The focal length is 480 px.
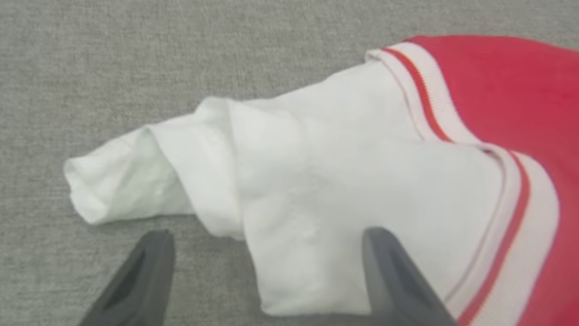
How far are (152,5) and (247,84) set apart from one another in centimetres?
5.6

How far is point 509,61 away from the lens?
0.599 feet

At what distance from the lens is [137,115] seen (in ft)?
0.541

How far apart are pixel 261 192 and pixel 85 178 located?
0.057m

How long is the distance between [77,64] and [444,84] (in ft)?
0.437

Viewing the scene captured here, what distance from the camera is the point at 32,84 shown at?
0.165 m

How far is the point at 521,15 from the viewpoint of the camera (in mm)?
248

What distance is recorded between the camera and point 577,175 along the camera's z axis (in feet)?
0.482

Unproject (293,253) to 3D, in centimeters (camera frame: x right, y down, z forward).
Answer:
(0.1, 2.1, 11.2)

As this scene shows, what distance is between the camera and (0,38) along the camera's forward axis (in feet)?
0.576

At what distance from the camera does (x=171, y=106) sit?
0.169 meters

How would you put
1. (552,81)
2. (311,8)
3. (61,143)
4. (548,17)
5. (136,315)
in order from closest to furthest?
(136,315) < (61,143) < (552,81) < (311,8) < (548,17)

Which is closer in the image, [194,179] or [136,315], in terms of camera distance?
[136,315]

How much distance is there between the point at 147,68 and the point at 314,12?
8.0 cm

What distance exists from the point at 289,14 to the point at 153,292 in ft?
0.515

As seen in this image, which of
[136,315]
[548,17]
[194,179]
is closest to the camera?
[136,315]

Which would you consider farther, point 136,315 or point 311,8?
point 311,8

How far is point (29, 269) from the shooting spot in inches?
5.03

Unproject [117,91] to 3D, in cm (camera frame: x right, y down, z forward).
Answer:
(-6.1, -2.5, 16.9)

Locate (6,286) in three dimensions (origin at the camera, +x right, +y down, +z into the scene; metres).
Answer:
(-0.076, 0.033, 0.124)

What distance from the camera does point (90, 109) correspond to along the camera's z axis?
6.41 inches

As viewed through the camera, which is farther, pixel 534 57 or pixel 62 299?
pixel 534 57

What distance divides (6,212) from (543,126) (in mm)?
174
